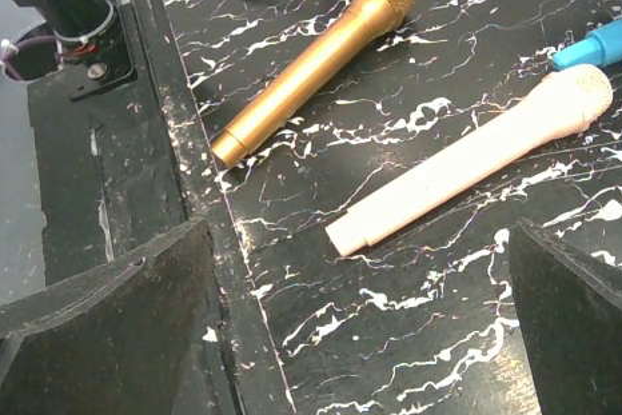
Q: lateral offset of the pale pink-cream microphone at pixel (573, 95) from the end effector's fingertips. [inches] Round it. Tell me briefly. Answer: Something like 6 inches right.
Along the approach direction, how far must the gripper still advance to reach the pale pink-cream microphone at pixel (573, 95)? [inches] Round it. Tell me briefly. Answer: Approx. 8 inches.
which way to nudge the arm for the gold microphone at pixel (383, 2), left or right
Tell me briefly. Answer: Pretty sure it's right.
